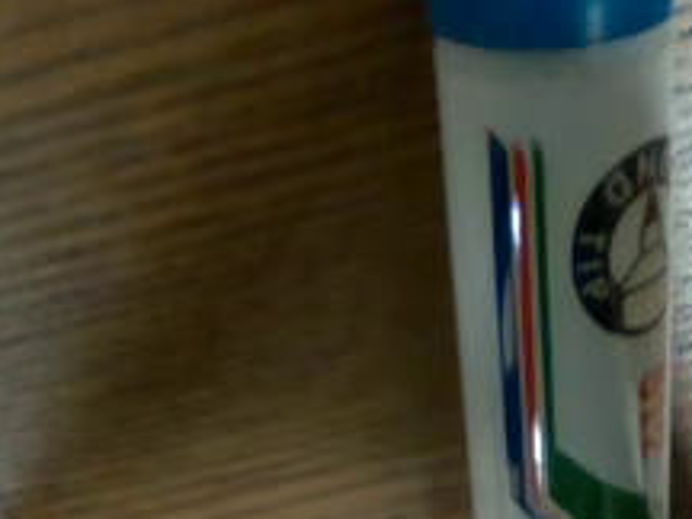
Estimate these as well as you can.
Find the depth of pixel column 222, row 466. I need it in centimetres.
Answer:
Estimated at 9.2 centimetres.
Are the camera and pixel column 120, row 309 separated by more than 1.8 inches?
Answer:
yes
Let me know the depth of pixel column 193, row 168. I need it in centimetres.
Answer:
Depth: 7.9 centimetres.
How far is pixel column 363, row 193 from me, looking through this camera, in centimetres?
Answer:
Maybe 7.9 centimetres.
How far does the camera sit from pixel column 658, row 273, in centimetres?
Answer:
That's 6.7 centimetres.
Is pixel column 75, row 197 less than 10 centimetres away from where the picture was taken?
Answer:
yes
